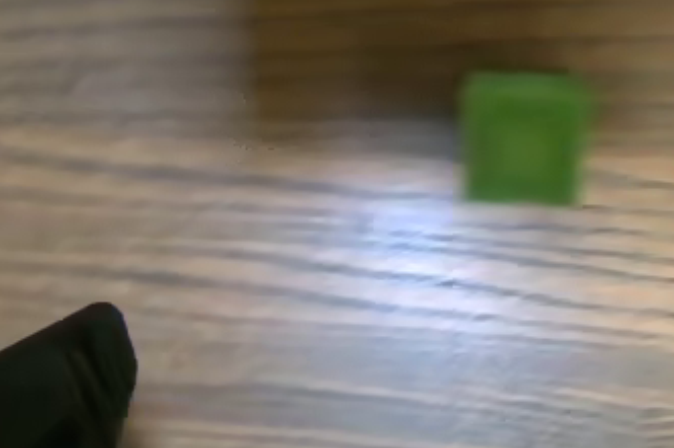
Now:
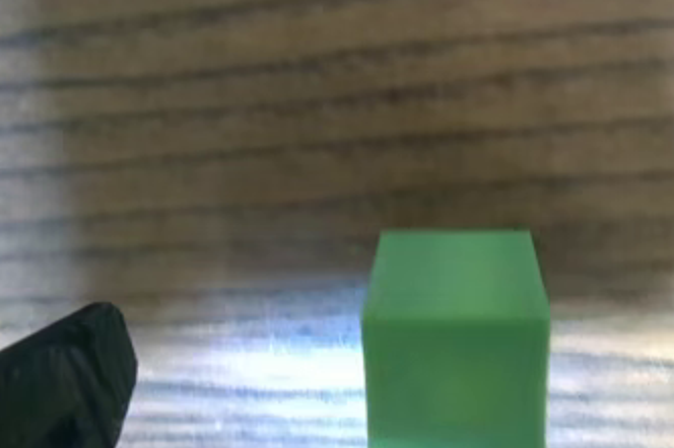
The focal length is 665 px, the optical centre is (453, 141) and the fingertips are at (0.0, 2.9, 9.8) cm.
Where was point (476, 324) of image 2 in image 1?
[540, 101]
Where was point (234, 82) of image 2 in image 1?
out of view
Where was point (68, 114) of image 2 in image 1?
out of view
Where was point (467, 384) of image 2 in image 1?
[532, 145]
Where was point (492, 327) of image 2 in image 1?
[550, 103]
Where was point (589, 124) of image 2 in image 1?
[615, 0]
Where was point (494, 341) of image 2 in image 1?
[551, 114]
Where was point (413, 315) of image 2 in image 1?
[498, 93]
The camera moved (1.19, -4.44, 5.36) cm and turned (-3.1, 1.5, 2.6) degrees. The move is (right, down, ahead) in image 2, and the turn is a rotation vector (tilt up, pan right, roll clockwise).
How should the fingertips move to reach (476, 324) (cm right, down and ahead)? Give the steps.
Same point in image 1: (540, 101)
Lens distortion: small
Without the rotation = (540, 101) rotated by (3.1, -1.5, -2.6) degrees = (520, 61)
Disparity in y = 61 - 324 = -263 px
Pixels from centre = 61 - 141 = -80 px
Depth = (focal length * move down - pixels from centre * move ahead) / disparity = (665 * (-4.44) - (-80) * 5.36) / (-263) = (-2952.6 - (-428.8)) / (-263) = -2523.8 / (-263) = 9.6 cm
Right of the camera = (x - centre x) * depth / focal length = (476 - 453) * 9.6 / 665 = 0.3 cm
Down from the camera = (y - centre y) * depth / focal length = (324 - 141) * 9.6 / 665 = 2.6 cm
Offset = (right, down, depth) - fingertips = (0.3, 2.6, 9.6) - (0.0, 2.9, 9.8) = (0.3, -0.3, -0.2) cm
Between the fingers? yes
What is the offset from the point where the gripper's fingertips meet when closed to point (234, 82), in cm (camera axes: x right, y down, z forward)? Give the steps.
Same point in image 1: out of view, so can't triangulate
Depth by eye ≈ 11.3 cm
Right of the camera = (x - centre x) * depth / focal length = (234 - 453) * 11.3 / 665 = -3.7 cm
Down from the camera = (y - centre y) * depth / focal length = (82 - 141) * 11.3 / 665 = -1.0 cm
Offset = (right, down, depth) - fingertips = (-3.7, -1.0, 11.3) - (0.0, 2.9, 9.8) = (-3.7, -3.9, 1.5) cm
Between the fingers? no
